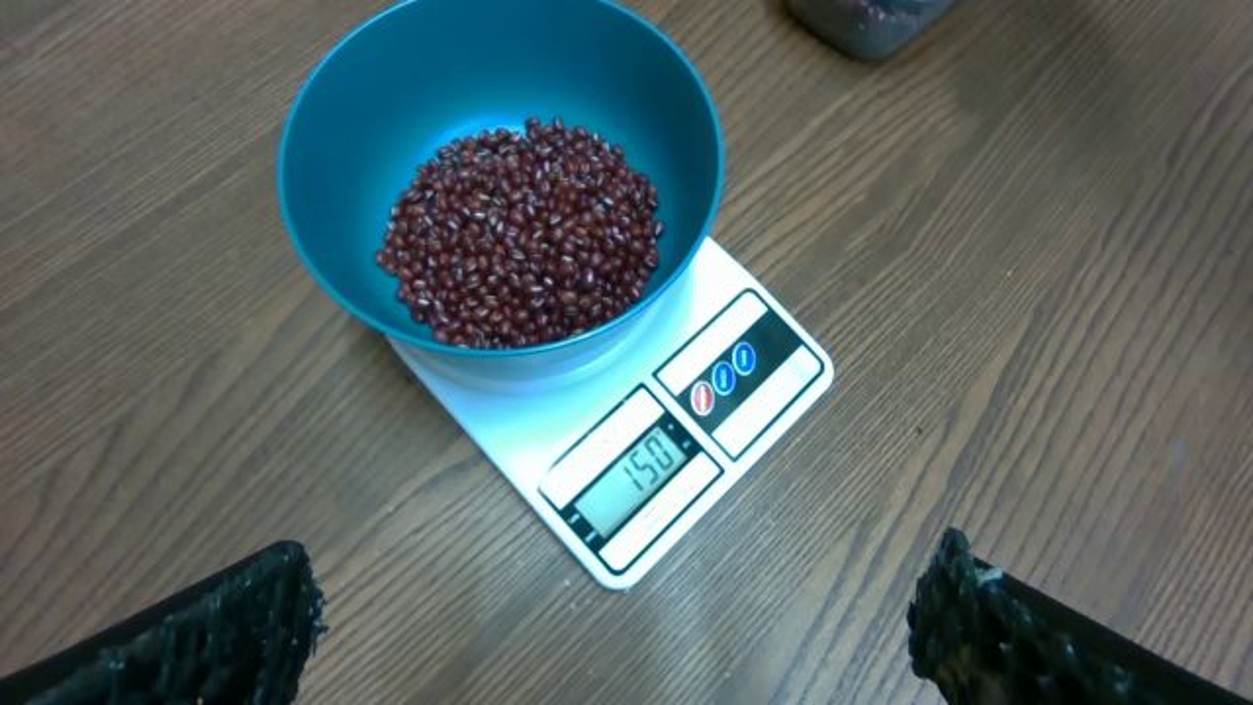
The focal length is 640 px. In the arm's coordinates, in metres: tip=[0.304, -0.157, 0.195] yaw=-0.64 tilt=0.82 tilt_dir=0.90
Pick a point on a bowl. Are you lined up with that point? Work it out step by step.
Bowl: at (355, 138)
Where the gripper would land if lowered vertically: (609, 591)
Gap right in the picture ≈ -0.112 m
Gap up in the picture ≈ 0.179 m
Picture right, in the arm's axes = (cos(yaw), sin(yaw)) = (cos(-0.64), sin(-0.64)) = (0.802, -0.597)
Picture up, in the arm's axes = (-sin(yaw), cos(yaw)) = (0.597, 0.802)
Move = gap right × picture right + gap up × picture up = -0.112 × (0.802, -0.597) + 0.179 × (0.597, 0.802) = (0.017, 0.210) m
New position = tip + move = (0.304, -0.157) + (0.017, 0.210) = (0.321, 0.053) m
Length of the move = √(0.017² + 0.210²) = 0.211 m
Lined up (within 0.02 m)? 0.211 ≥ 0.02, so no
